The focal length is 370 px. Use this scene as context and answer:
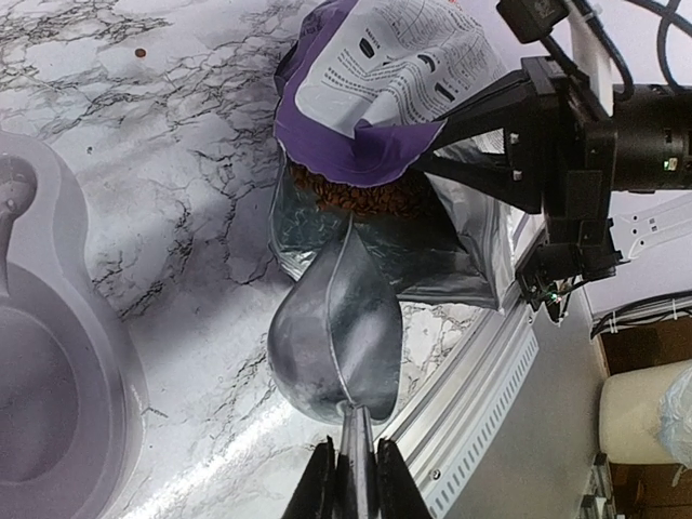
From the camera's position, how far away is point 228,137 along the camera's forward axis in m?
0.250

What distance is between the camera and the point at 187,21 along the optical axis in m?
0.248

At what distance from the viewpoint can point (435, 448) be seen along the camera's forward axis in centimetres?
30.1

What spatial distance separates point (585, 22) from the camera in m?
0.098

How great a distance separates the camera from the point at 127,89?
0.671 feet

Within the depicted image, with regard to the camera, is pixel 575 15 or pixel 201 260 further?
pixel 201 260

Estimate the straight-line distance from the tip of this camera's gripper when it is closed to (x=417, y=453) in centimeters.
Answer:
23.0

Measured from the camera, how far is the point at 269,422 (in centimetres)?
21.6

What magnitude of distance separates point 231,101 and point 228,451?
253 mm

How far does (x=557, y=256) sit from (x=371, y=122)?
16.77 inches

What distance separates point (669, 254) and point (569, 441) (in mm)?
428

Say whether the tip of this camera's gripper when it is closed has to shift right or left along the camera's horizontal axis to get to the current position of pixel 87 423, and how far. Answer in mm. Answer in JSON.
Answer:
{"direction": "left", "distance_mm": 130}

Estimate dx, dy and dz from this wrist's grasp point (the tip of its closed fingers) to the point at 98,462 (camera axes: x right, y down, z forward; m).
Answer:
(-0.111, 0.031, 0.023)

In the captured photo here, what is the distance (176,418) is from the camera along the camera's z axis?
0.181 m

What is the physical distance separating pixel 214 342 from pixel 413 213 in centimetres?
15.9

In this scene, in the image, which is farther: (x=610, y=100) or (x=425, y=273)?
(x=425, y=273)

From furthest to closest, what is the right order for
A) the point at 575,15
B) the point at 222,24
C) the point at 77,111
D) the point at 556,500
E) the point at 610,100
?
the point at 556,500
the point at 222,24
the point at 77,111
the point at 610,100
the point at 575,15

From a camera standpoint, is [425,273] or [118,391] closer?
[118,391]

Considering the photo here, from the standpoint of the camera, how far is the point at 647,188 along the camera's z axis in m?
0.142

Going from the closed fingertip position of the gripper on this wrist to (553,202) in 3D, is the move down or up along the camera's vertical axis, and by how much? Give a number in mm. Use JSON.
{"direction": "up", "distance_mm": 84}

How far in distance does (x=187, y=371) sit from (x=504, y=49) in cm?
76.9

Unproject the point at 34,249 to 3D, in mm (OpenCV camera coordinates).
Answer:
(-137, -7, 115)

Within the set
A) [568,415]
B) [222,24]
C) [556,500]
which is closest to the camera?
[222,24]

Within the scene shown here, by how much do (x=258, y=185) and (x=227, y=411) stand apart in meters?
0.158

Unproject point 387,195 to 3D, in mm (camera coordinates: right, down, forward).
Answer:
(23, -48, 244)

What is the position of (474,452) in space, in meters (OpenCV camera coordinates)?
(0.127, 0.195, 0.335)

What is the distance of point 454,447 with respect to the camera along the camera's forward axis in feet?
1.042
